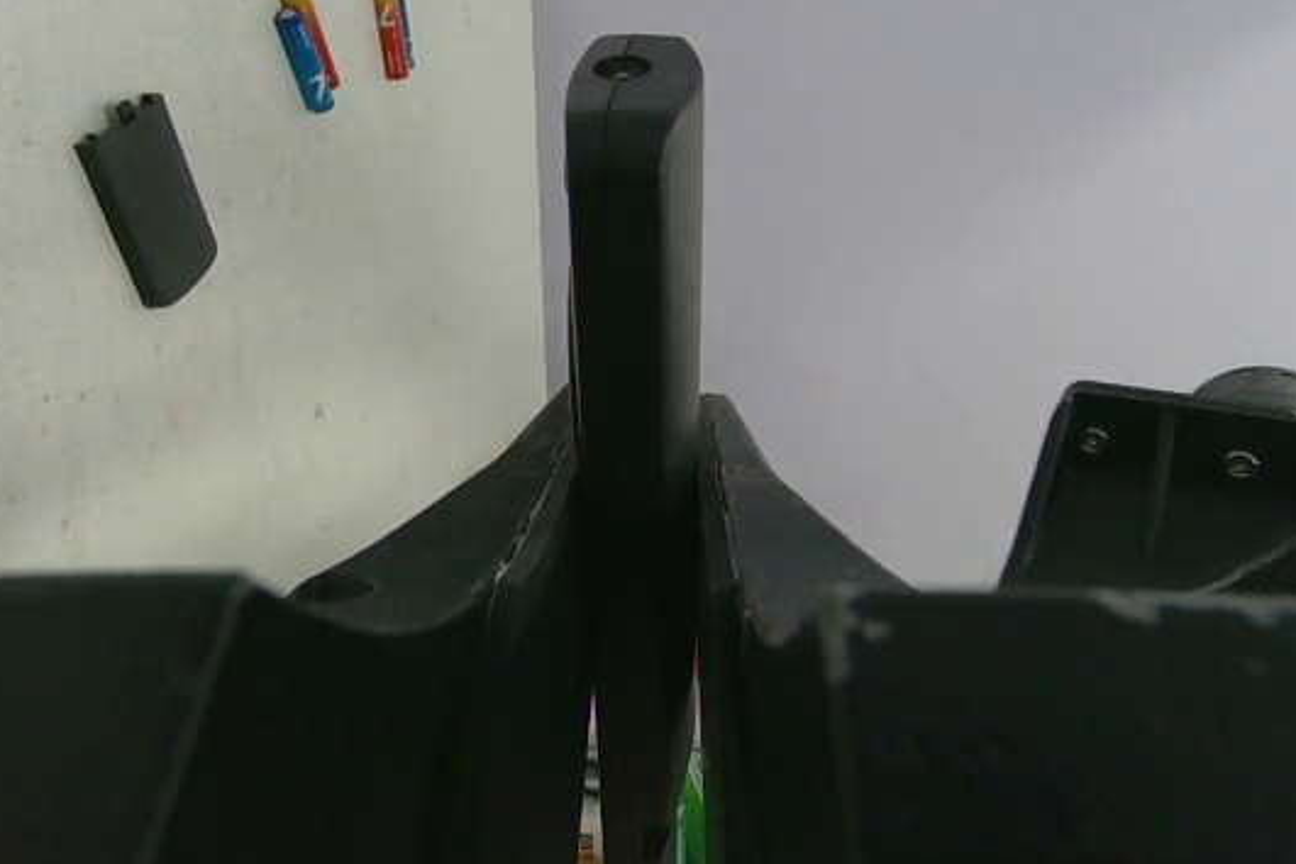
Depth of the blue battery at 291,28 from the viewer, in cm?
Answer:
The estimated depth of the blue battery at 291,28 from the camera is 37.0 cm.
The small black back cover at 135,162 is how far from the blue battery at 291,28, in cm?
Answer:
The vector from the blue battery at 291,28 to the small black back cover at 135,162 has a length of 11.6 cm.
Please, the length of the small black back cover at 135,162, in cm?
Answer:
The longest measurement of the small black back cover at 135,162 is around 5.8 cm.
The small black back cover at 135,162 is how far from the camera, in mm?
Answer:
The small black back cover at 135,162 has a depth from the camera of 275 mm.
